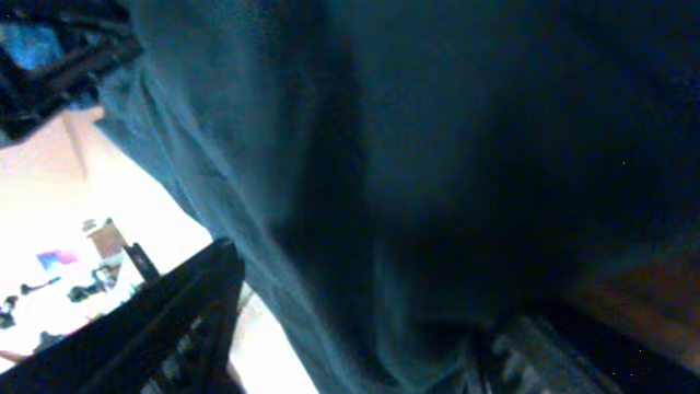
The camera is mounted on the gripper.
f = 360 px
Query: How far is the point at column 466, row 23 from where the picture was taken, in inches? A rough figure will do. Number only.
Result: 3
Query: Which one's further back, the point at column 349, row 305 or the point at column 625, row 300?
Result: point at column 349, row 305
Query: Any idea how far the point at column 349, row 305 is from the point at column 19, row 109, in inches? A rough figure will do. Number only.
Result: 7
Query: Distance from camera to the point at column 637, row 305: does it exceed 5 in? Reply YES or NO.
Result: NO
Query: What's the distance to the point at column 19, row 109 from the camera position, in inches? A rough figure will do. Number only.
Result: 7
Query: Which of the point at column 261, row 322 and the point at column 115, row 68 is the camera farther from?
Result: point at column 261, row 322
